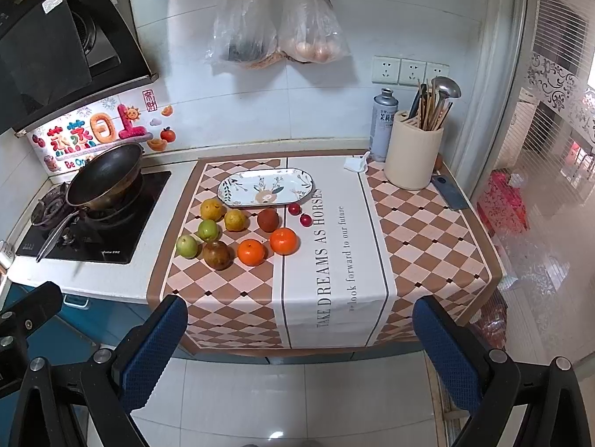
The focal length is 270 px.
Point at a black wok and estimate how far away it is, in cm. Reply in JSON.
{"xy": [107, 177], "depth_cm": 78.3}
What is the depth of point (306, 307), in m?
0.564
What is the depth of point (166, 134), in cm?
87.4
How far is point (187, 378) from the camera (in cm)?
107.6
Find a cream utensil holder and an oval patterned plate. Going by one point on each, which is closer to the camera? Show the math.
Cream utensil holder: at (412, 153), depth ≈ 69.0 cm
Oval patterned plate: at (261, 187), depth ≈ 80.3 cm
Depths: 69.0 < 80.3
Closer: cream utensil holder
